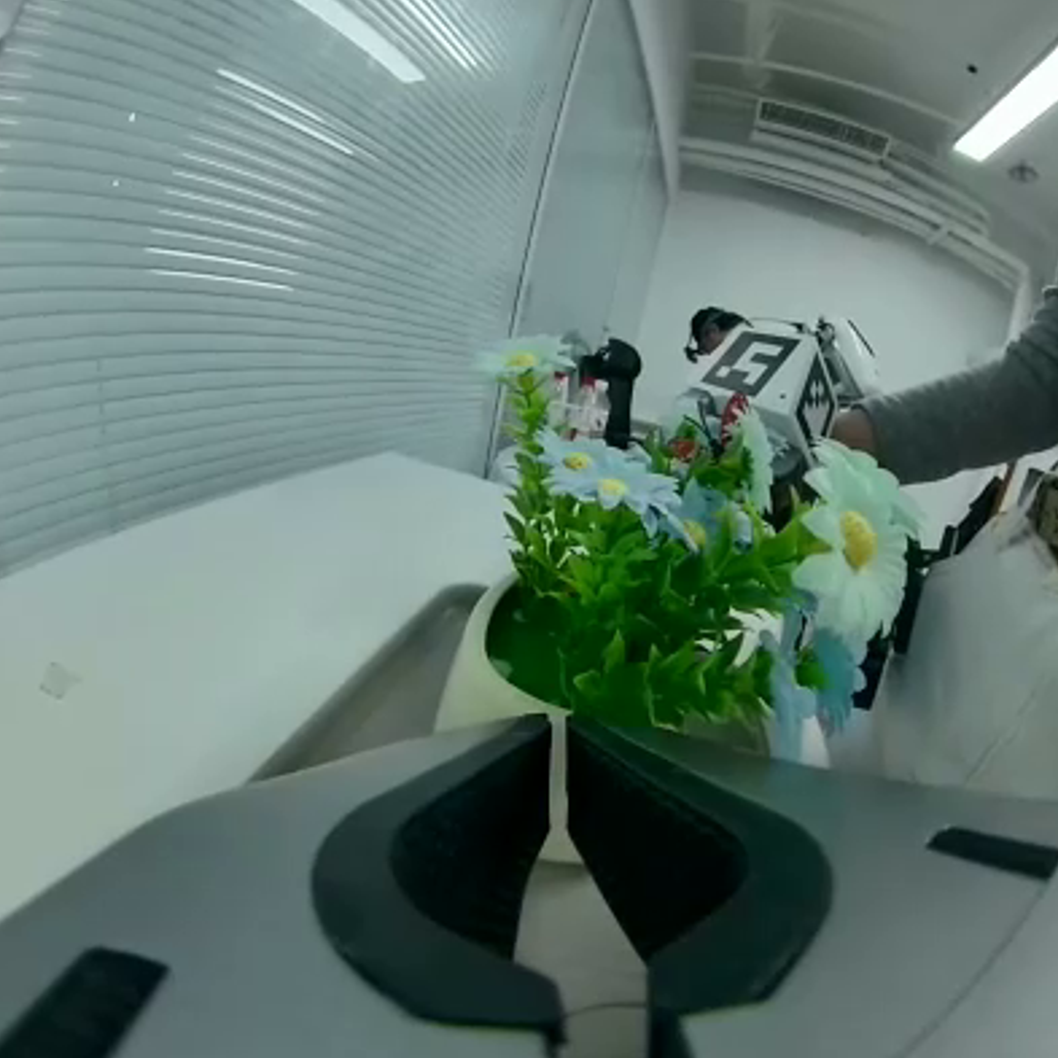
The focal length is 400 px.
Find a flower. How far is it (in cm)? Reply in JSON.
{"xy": [545, 356], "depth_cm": 13.9}
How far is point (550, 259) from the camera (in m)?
1.138
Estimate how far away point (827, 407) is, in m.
0.233
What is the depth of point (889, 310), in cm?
241.3
